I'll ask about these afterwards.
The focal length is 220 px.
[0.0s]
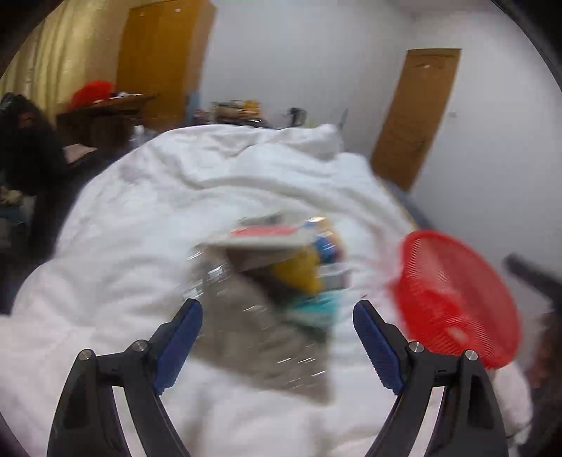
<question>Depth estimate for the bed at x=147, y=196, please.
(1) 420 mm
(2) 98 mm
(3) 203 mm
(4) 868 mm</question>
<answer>1</answer>
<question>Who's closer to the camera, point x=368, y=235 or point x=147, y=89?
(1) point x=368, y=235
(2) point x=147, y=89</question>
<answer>1</answer>
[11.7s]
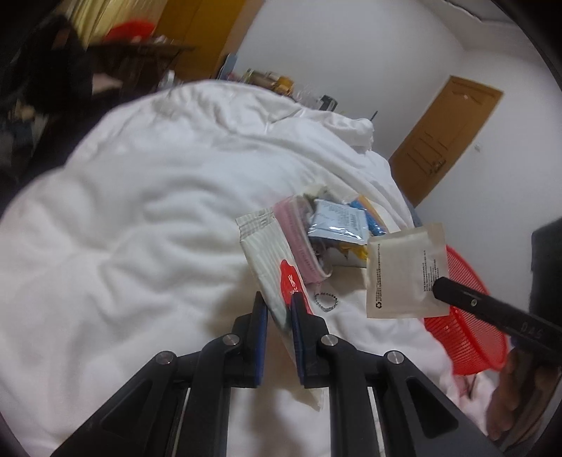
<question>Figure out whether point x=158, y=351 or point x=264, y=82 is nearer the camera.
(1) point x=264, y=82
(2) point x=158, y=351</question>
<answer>2</answer>
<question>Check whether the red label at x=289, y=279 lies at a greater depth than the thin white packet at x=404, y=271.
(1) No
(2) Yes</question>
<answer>1</answer>
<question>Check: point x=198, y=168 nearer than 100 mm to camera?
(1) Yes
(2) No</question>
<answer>2</answer>
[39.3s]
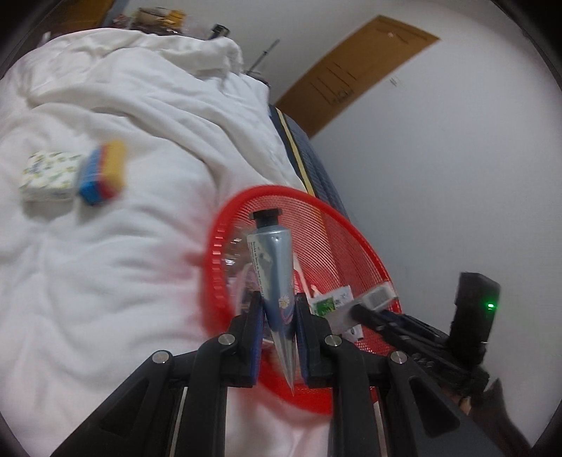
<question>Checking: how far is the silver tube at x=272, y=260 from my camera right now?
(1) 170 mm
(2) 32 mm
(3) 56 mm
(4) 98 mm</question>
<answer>4</answer>
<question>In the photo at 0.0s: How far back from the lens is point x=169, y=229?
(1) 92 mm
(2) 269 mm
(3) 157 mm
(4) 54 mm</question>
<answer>2</answer>
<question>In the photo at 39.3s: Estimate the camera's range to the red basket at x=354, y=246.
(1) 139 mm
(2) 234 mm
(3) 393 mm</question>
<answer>3</answer>
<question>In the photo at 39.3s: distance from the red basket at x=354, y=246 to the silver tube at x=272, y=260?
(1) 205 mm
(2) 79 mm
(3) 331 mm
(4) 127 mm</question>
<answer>3</answer>
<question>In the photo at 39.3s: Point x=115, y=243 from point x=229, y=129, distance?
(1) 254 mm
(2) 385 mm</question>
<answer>2</answer>
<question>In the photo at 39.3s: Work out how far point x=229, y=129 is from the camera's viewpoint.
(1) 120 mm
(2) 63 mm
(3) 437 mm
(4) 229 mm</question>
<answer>3</answer>
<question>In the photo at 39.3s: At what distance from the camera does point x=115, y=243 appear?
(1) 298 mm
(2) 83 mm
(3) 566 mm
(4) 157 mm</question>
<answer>4</answer>
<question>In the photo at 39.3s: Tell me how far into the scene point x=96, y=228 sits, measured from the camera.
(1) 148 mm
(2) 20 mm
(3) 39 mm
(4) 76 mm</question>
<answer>1</answer>
